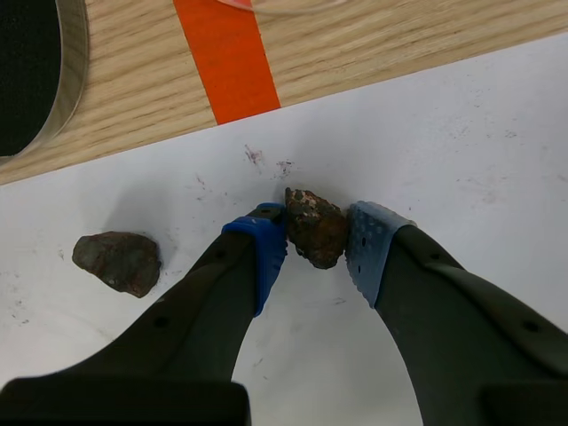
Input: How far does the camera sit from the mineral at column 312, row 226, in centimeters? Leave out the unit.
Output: 10.7
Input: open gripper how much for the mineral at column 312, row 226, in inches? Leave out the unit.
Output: 0.8
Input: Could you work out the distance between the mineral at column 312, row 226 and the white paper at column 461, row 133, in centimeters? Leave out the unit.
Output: 5.2
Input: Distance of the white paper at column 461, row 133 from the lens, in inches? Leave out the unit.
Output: 4.1
